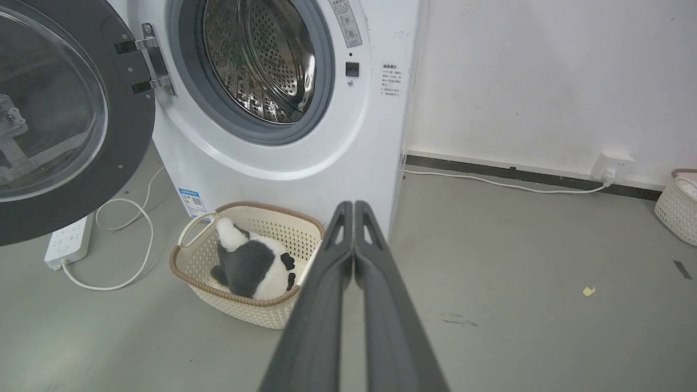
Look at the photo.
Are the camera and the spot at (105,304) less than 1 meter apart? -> Yep
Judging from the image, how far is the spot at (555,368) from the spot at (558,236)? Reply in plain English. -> The 3D distance between the spot at (555,368) and the spot at (558,236) comes to 0.416 meters.
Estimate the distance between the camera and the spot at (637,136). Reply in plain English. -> From where the picture was taken, the spot at (637,136) is about 0.813 meters away.
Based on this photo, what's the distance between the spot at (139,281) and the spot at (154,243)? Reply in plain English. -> The spot at (139,281) and the spot at (154,243) are 0.136 meters apart.
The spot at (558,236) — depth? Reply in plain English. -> The camera depth at the spot at (558,236) is 0.789 meters.
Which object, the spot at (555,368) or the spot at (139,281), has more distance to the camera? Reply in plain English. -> Ranking the spot at (555,368) and the spot at (139,281) by depth, the farther comes out as the spot at (139,281).
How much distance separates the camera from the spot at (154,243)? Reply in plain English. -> The distance from the camera to the spot at (154,243) comes out to 0.778 meters.
